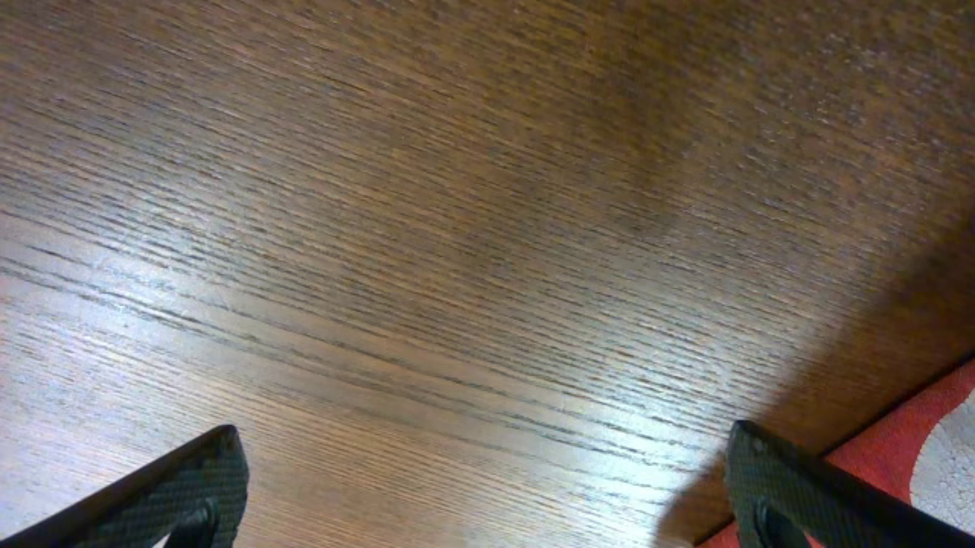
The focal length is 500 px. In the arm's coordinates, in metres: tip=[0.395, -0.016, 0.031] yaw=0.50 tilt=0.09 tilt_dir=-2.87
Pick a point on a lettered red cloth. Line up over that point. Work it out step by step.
Lettered red cloth: at (908, 455)
Where the gripper would land: (499, 339)
Error right in the picture ≈ 0.104 m
Error up in the picture ≈ -0.020 m
Picture right, in the arm's axes = (cos(yaw), sin(yaw)) = (cos(0.50), sin(0.50)) = (0.878, 0.479)
Picture up, in the arm's axes = (-sin(yaw), cos(yaw)) = (-0.479, 0.878)
Move = error right × picture right + error up × picture up = 0.104 × (0.878, 0.479) + (-0.020) × (-0.479, 0.878) = (0.101, 0.032) m
Target = tip + move = (0.395, -0.016) + (0.101, 0.032) = (0.496, 0.016) m
Distance to move = √(0.101² + 0.032²) = 0.106 m
Lined up before the move (within 0.02 m)? 0.106 ≥ 0.02, so no
